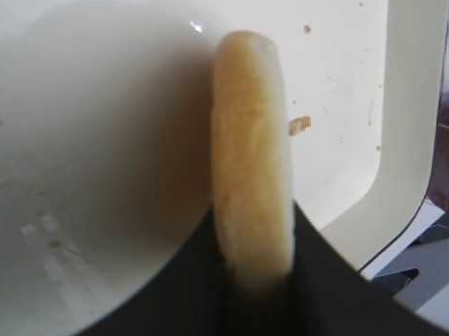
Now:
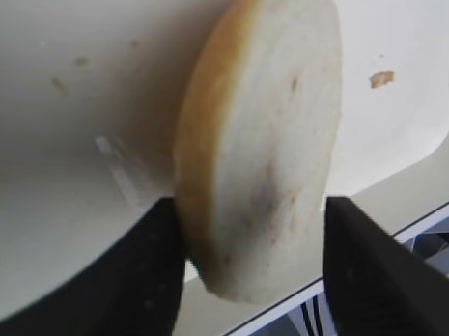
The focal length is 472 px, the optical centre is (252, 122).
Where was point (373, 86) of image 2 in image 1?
[291, 133]
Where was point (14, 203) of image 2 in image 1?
out of view
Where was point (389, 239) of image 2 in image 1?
on the gripper
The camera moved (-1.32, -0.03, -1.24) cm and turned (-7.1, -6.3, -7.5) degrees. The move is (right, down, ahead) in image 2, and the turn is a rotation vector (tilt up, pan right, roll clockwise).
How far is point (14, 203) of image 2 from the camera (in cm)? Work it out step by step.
Match in image 1: out of view, so can't triangulate
Depth by eye ≈ 13.6 cm
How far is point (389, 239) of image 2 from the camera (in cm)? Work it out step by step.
Match in image 1: it moves with the camera, so can't triangulate
Depth by eye ≈ 9.3 cm
